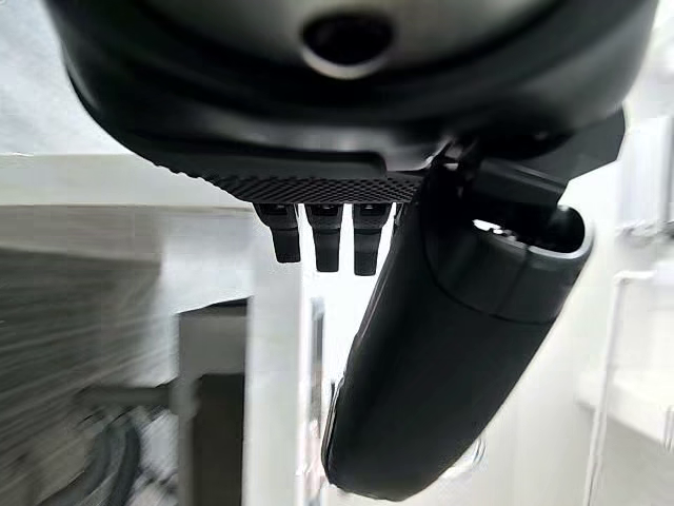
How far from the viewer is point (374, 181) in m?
0.075

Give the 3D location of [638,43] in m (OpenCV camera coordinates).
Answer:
(0.041, -0.032, 0.044)

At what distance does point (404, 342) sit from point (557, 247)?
0.119 ft

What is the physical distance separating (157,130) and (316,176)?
0.102ft

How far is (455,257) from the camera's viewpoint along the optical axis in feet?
0.205

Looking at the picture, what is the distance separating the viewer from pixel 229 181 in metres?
0.080

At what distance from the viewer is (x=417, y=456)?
0.080 m

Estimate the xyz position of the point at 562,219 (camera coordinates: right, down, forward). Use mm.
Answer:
(41, -9, 62)

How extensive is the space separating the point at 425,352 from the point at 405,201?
0.138 feet

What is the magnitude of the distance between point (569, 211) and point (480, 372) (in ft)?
0.127

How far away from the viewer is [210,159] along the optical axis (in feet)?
0.222

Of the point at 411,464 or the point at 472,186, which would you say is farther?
the point at 411,464

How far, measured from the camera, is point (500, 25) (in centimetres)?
4.5

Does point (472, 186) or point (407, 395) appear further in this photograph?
point (407, 395)

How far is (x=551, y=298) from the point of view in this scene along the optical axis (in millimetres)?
62

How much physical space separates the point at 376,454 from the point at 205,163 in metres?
0.080

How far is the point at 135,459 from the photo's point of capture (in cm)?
56.9

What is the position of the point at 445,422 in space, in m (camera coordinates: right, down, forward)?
(0.023, 0.038, 0.079)

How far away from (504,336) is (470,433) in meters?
0.031

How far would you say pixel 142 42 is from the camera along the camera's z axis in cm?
5.1
